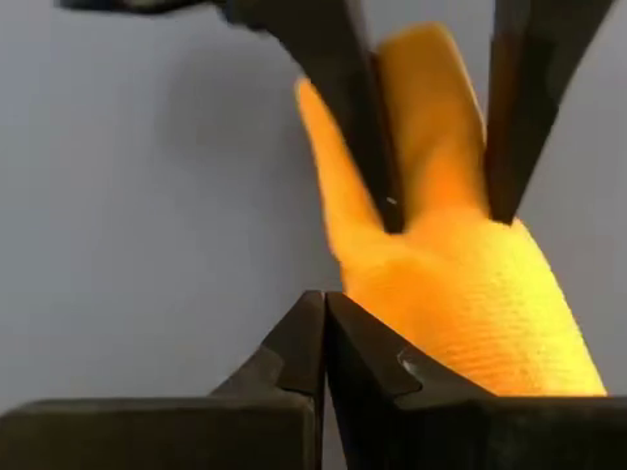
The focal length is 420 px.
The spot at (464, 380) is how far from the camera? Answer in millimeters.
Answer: 64 millimeters
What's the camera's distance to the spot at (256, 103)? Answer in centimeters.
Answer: 14.8 centimeters
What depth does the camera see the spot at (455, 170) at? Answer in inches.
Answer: 4.6 inches
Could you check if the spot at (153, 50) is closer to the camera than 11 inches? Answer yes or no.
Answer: yes
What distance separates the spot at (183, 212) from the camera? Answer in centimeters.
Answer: 13.2 centimeters
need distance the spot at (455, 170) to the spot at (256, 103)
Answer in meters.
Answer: 0.072 meters
